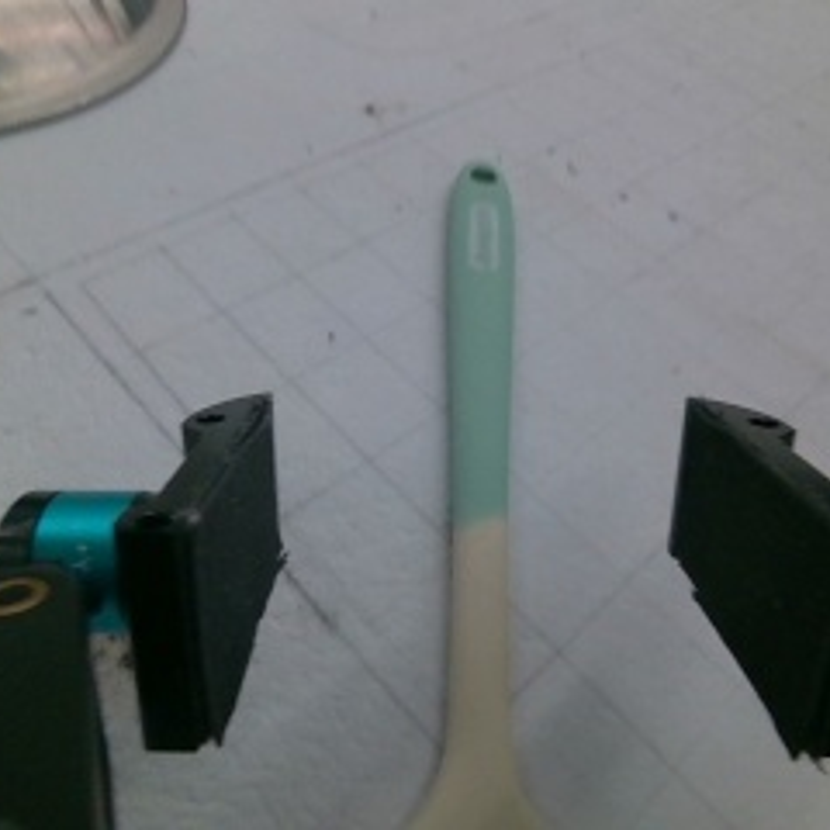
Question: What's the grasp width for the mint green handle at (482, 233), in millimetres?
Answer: About 14 mm, judging by the image.

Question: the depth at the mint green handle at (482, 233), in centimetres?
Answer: Approximately 18.3 cm.

